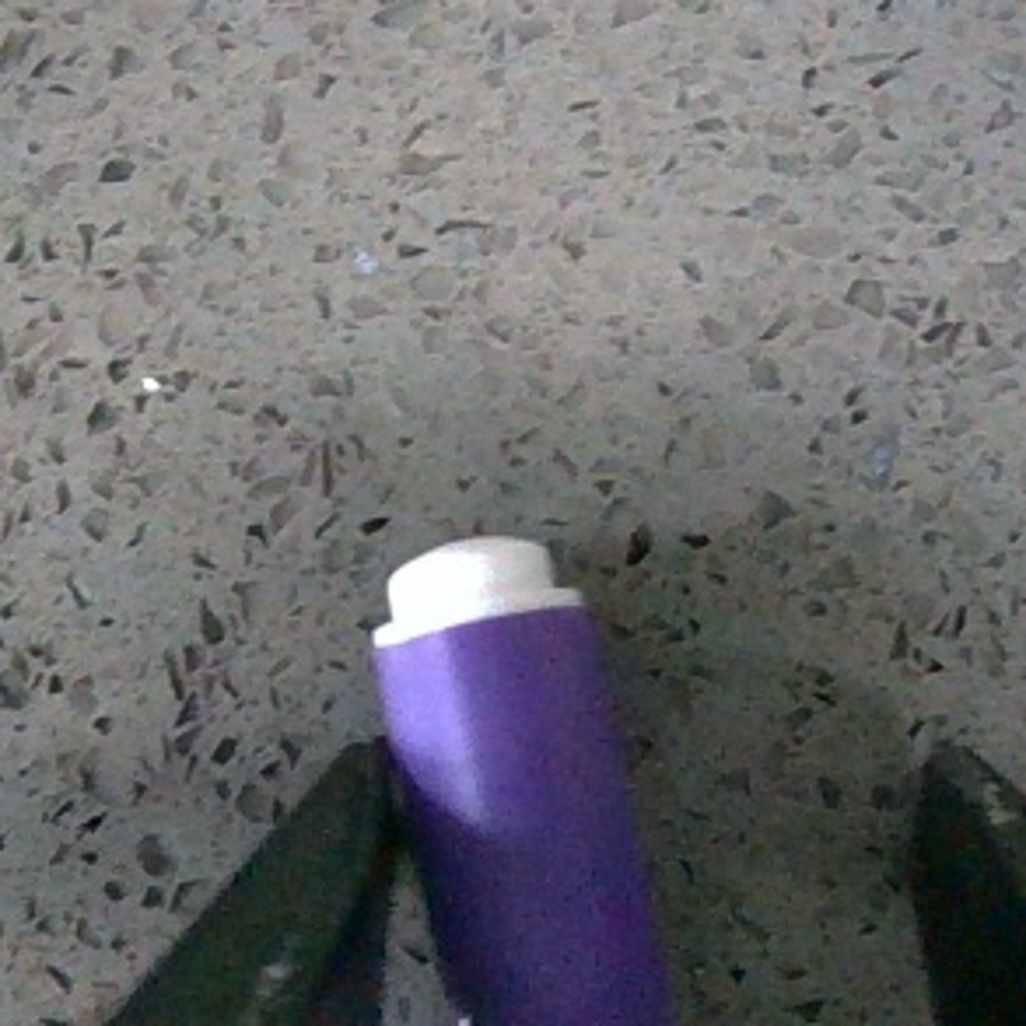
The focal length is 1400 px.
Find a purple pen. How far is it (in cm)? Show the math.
Pixel: (491, 656)
Endpoints: (444, 965), (654, 924)
Apparent size = sqrt((654 - 444)^2 + (965 - 924)^2) = 214 px
True size ≈ 1.4 cm
Depth = focal length * true size / apparent size = 1400 * 1.4 / 214 = 9.2 cm
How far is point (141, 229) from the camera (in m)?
0.114
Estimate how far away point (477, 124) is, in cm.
11.5
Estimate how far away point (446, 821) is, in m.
0.091
